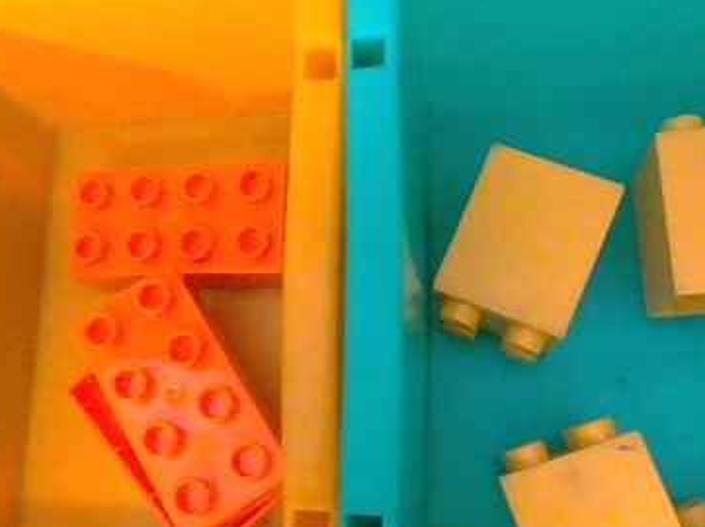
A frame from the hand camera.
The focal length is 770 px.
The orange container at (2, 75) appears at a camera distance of 20.7 cm.
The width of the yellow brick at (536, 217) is 3.1 cm.
